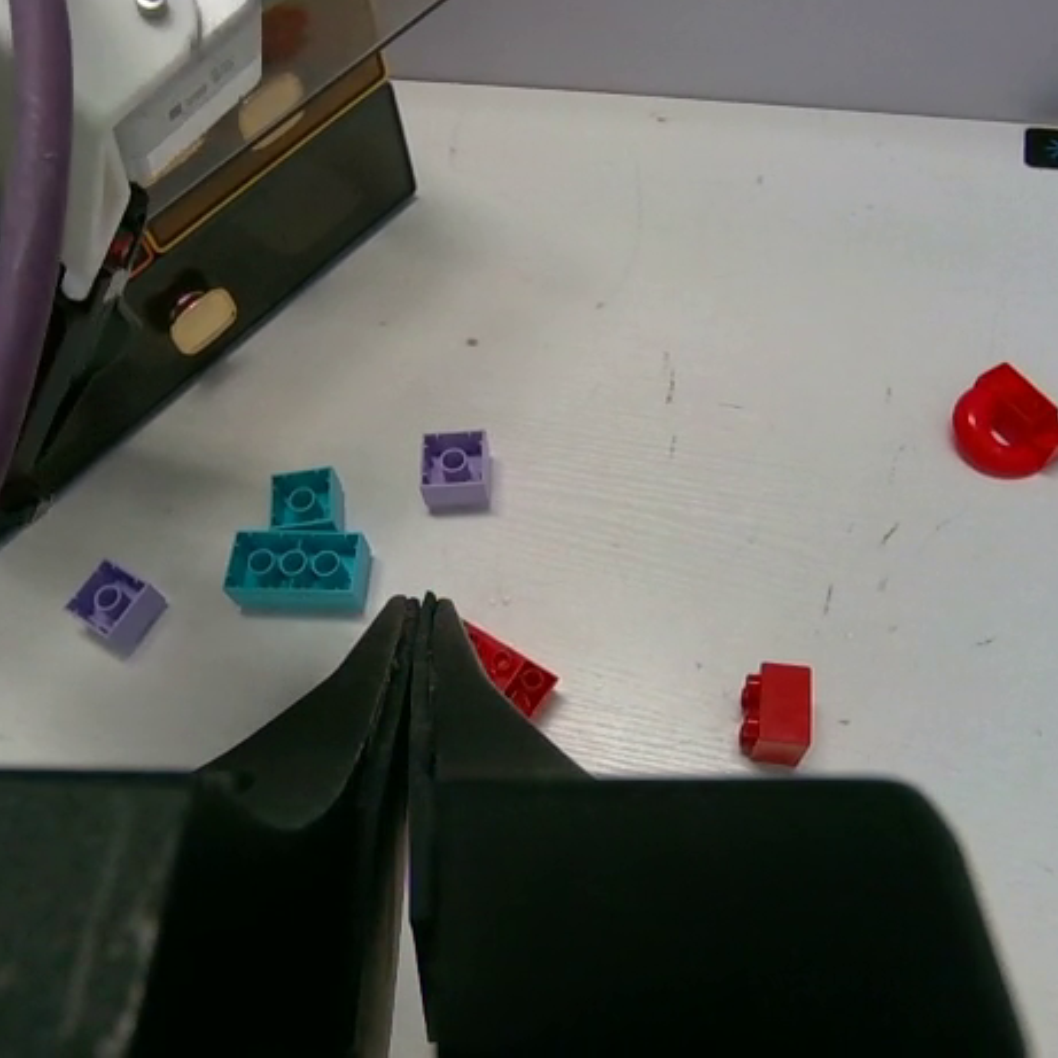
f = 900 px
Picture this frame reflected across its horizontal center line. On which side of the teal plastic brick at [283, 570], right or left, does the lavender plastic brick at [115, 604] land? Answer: Left
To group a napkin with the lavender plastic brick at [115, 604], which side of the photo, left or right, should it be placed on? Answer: Left
